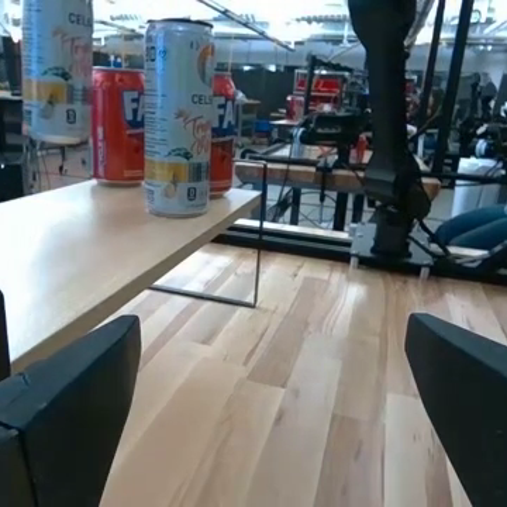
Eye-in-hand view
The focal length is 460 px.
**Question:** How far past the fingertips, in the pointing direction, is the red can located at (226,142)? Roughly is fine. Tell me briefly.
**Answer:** 37 centimetres more.

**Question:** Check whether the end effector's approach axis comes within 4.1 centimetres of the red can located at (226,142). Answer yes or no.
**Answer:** Yes

